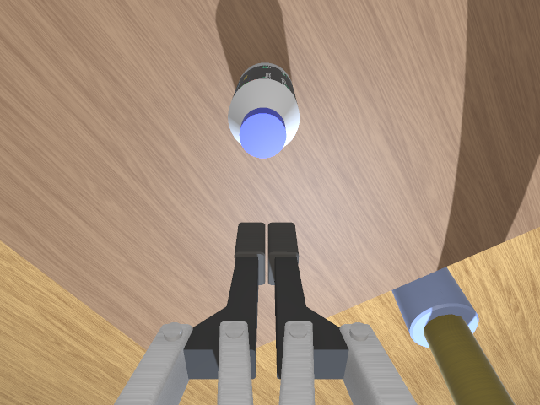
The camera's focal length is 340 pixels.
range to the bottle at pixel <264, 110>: 22 cm
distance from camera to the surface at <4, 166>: 36 cm
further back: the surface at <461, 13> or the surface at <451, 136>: the surface at <451, 136>
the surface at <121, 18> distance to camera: 29 cm
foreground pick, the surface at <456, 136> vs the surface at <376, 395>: the surface at <376, 395>
